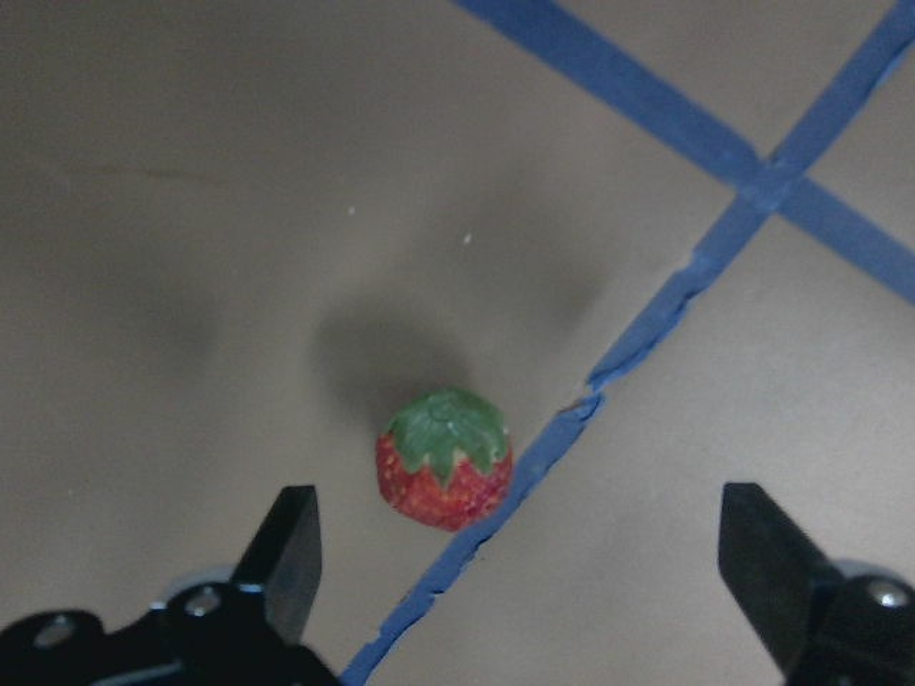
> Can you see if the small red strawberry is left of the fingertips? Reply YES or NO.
YES
